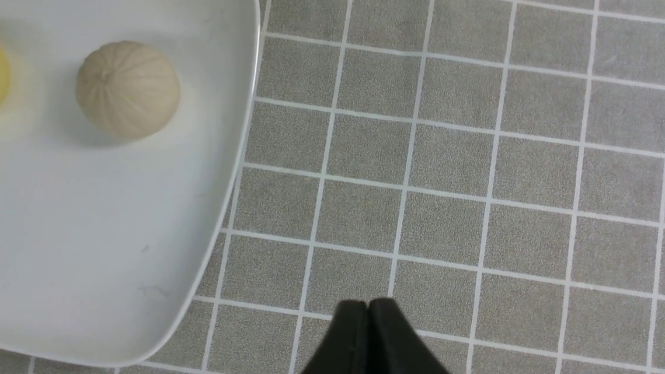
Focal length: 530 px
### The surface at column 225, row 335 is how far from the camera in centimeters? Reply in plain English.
Estimated at 30.3cm.

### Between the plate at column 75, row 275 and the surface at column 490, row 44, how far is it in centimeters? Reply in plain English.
Straight line: 27.7cm.

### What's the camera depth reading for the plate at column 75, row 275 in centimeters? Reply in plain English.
I'd estimate 30.3cm.

